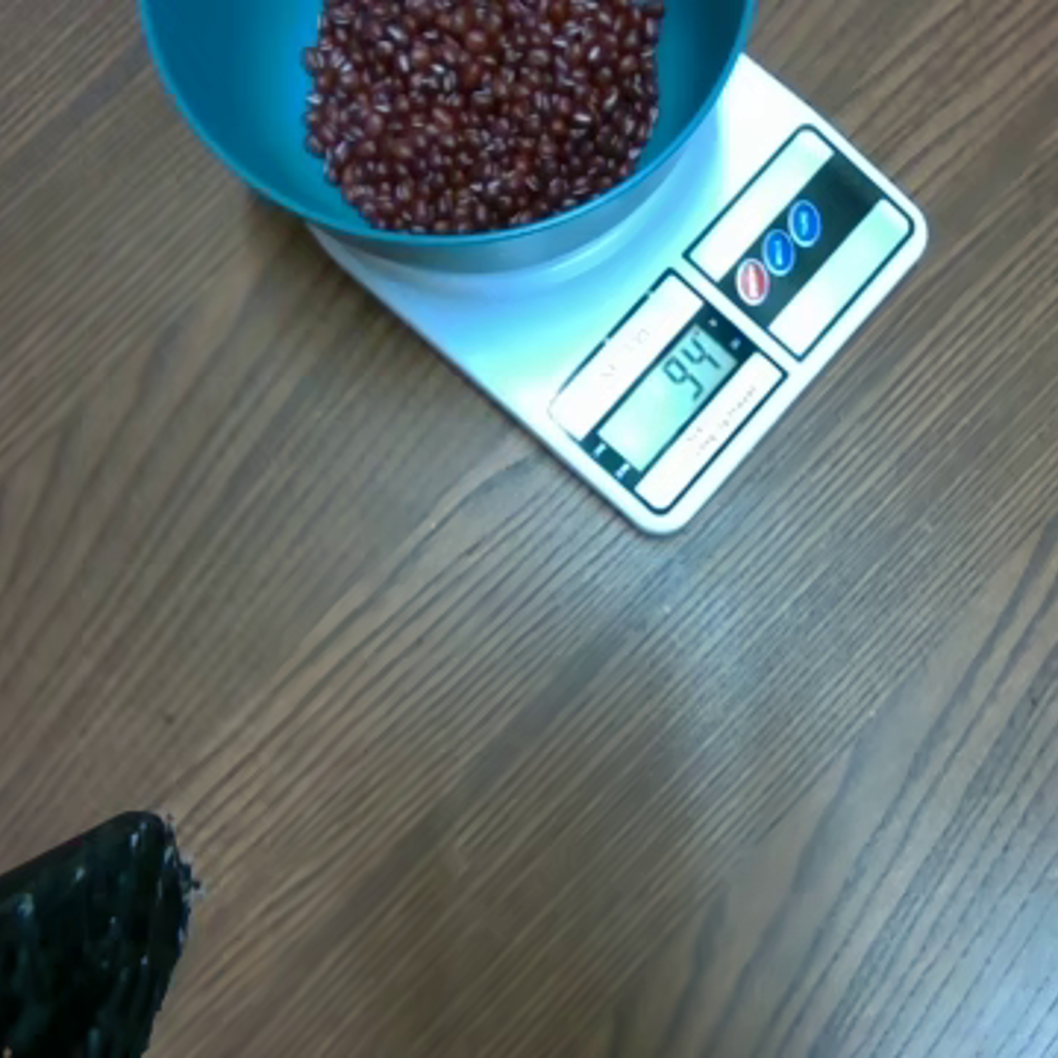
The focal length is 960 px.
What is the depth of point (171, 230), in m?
0.348
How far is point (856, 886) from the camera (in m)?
0.327
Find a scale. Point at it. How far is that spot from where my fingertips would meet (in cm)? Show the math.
Where the fingertips would meet: pixel (641, 870), depth ~ 9.5 cm
Scale: pixel (642, 342), depth ~ 32.7 cm
Ahead = object depth - fingertip depth = 32.7 - 9.5 = 23.2 cm
Right of the fingertips ~ -0.2 cm
Down from the fingertips ~ -9.9 cm
Total distance = sqrt(ahead**2 + right**2 + down**2) = sqrt(23.2**2 + (-0.2)**2 + (-9.9)**2) = 25.2 cm
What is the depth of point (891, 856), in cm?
32.9
